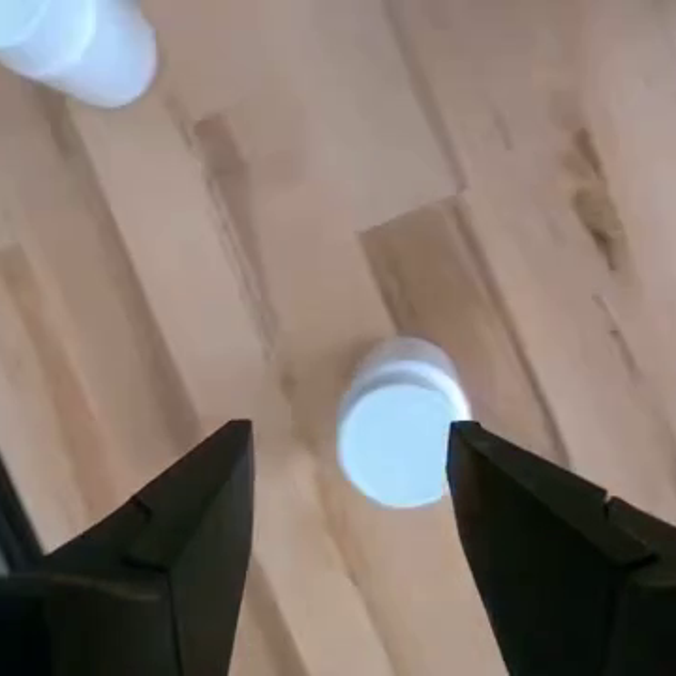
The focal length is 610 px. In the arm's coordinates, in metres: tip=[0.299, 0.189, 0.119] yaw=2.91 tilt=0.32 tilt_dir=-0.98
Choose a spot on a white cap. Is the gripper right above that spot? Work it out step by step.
White cap: pixel (406, 400)
Going straight down, the gripper lands at: (391, 377)
Gap right in the picture ≈ 0.004 m
Gap up in the picture ≈ -0.005 m
Picture right, in the arm's axes = (cos(yaw), sin(yaw)) = (cos(2.91), sin(2.91)) = (-0.973, 0.230)
Picture up, in the arm's axes = (-sin(yaw), cos(yaw)) = (-0.230, -0.973)
Move = gap right · picture right + gap up · picture up = 0.004 · (-0.973, 0.230) + (-0.005) · (-0.230, -0.973) = (-0.003, 0.006) m
Goal = tip + move = (0.299, 0.189) + (-0.003, 0.006) = (0.296, 0.195) m
Distance to move = √((-0.003)² + 0.006²) = 0.007 m
Lined up (within 0.02 m)? 0.007 < 0.02, so yes
